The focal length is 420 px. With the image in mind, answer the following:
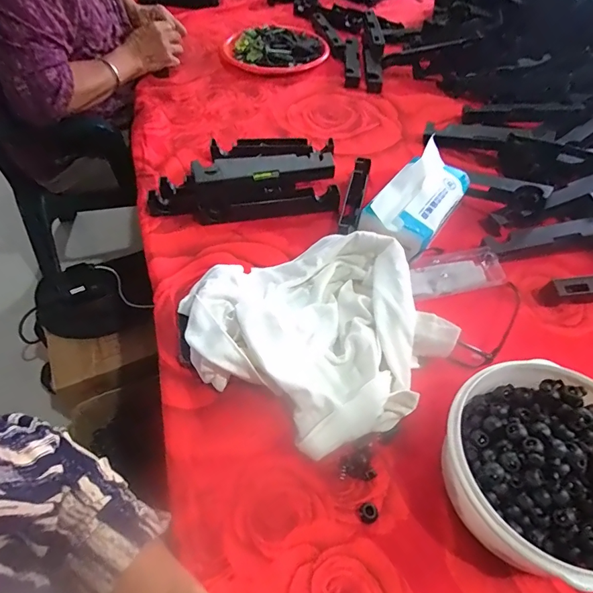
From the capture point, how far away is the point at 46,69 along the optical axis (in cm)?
63.5

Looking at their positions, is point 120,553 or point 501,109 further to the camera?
point 501,109

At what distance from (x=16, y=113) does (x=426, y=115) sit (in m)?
0.690

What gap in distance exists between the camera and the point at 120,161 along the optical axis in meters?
0.859

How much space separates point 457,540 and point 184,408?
0.270 m

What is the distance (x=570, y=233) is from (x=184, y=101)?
0.674 metres

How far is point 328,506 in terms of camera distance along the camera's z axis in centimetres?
36.3

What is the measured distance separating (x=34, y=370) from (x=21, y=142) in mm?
534

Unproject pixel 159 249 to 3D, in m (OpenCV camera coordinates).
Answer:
(-0.177, -0.060, 0.544)

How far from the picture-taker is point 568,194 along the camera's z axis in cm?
55.9

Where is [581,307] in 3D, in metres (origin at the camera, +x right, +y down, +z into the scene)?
(0.339, 0.013, 0.498)

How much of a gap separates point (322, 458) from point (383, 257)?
22.9 cm

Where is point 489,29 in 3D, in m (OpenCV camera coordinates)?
(0.374, -0.519, 0.814)

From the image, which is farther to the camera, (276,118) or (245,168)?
(276,118)

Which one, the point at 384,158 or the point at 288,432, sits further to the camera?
the point at 384,158

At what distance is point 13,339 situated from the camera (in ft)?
3.335

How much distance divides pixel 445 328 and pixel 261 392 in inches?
7.81

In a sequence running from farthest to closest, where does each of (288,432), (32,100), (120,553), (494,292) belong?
(32,100) → (494,292) → (288,432) → (120,553)

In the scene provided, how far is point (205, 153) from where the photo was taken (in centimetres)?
67.0

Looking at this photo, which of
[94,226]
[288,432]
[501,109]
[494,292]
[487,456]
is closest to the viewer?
[487,456]

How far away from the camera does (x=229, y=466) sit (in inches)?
15.20

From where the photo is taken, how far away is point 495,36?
2.643ft

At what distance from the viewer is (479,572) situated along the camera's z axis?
1.108ft
